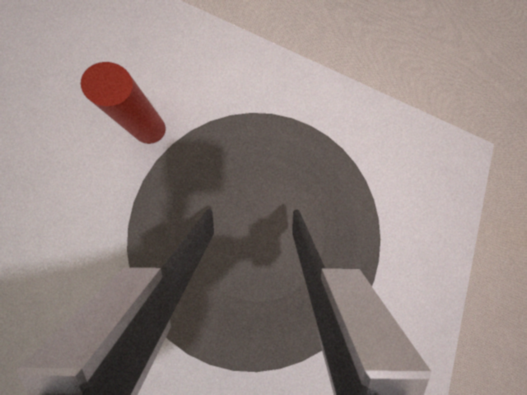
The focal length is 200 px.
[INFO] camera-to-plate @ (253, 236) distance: 187 mm
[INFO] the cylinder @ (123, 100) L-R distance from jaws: 79 mm to the left
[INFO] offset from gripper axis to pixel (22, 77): 203 mm to the left / 117 mm up
